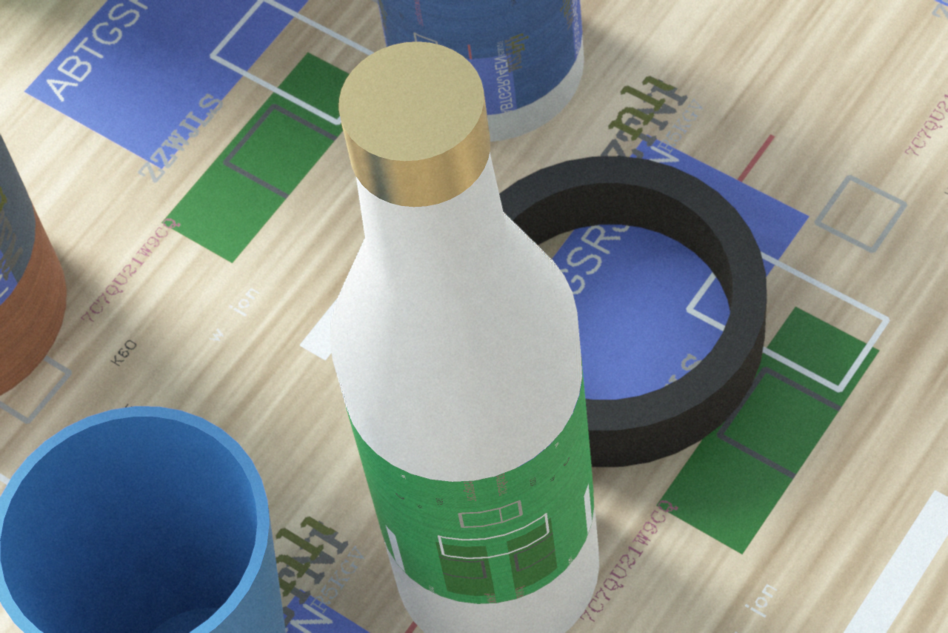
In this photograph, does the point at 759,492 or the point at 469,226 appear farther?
the point at 759,492

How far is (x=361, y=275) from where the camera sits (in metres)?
0.514

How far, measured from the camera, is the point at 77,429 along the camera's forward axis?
577mm

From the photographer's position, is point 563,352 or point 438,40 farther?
point 438,40

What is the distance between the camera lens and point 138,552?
2.055 ft

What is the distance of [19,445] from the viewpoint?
695 mm

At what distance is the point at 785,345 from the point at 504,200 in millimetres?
97

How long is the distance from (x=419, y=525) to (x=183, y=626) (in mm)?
112

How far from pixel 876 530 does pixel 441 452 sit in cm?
17.7

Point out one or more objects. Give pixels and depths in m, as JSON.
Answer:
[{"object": "bottle", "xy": [460, 363], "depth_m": 0.513}]

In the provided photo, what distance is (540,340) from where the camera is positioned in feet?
1.716

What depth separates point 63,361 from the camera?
2.326 feet

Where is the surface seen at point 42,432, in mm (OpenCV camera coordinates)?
(-133, 36, 697)

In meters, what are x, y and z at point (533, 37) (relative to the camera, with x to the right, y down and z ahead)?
(0.018, -0.086, 0.698)

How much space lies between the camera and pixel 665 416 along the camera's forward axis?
2.146 feet

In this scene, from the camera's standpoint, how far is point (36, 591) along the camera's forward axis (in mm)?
583

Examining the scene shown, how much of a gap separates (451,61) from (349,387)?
0.100m

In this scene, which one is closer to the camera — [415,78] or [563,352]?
[415,78]
